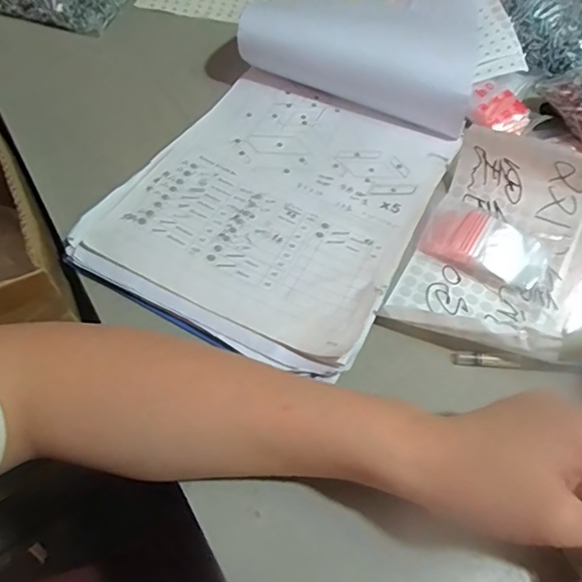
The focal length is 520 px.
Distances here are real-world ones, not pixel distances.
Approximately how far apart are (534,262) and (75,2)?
48.8 cm

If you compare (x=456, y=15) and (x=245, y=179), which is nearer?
(x=245, y=179)

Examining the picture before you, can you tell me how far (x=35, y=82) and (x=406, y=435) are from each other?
0.45 m

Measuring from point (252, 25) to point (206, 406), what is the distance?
0.34m

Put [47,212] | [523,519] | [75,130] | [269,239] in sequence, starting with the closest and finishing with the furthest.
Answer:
[523,519], [269,239], [47,212], [75,130]

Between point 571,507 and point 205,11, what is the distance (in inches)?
21.91

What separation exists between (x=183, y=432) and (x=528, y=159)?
13.11 inches

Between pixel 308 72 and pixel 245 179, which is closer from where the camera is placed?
pixel 245 179

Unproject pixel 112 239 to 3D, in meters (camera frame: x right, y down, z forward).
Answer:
(-0.129, -0.038, 0.382)

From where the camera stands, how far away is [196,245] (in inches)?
15.14

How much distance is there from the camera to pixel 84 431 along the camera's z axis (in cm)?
27.8

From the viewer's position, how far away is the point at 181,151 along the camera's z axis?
0.43 metres

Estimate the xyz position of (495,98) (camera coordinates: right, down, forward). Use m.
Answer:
(0.196, -0.185, 0.474)

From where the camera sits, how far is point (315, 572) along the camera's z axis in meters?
0.30

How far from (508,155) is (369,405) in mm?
257

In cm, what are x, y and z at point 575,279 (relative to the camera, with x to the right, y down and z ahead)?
(21.8, -0.9, 38.1)

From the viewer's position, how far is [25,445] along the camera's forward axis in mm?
283

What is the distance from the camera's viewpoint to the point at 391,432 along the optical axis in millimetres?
264

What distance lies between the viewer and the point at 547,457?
241 mm

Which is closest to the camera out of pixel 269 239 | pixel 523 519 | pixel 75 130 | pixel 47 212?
pixel 523 519

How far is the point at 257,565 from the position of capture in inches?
11.70

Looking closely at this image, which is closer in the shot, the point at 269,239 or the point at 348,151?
the point at 269,239

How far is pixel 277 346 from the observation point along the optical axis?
1.142 feet
